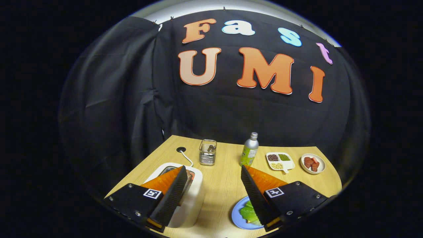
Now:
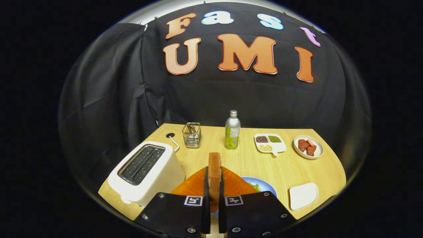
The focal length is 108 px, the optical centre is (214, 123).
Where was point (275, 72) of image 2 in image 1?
[290, 92]
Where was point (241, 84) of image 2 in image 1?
[256, 102]
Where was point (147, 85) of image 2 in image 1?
[157, 92]
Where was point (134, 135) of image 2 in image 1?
[138, 143]
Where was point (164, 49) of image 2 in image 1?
[179, 55]
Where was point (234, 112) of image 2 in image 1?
[255, 134]
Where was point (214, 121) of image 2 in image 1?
[224, 136]
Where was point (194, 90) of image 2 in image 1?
[208, 103]
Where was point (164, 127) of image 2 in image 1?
[173, 139]
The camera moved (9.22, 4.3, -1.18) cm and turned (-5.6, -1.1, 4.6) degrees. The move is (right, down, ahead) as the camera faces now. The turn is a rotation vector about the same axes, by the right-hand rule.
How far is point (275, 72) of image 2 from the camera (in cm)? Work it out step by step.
Same point in image 1: (290, 92)
Lens distortion: too large to triangulate
Estimated depth ≈ 50.4 cm
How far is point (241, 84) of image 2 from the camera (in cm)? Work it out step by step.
Same point in image 1: (256, 102)
Lens distortion: too large to triangulate
Estimated depth ≈ 60.3 cm
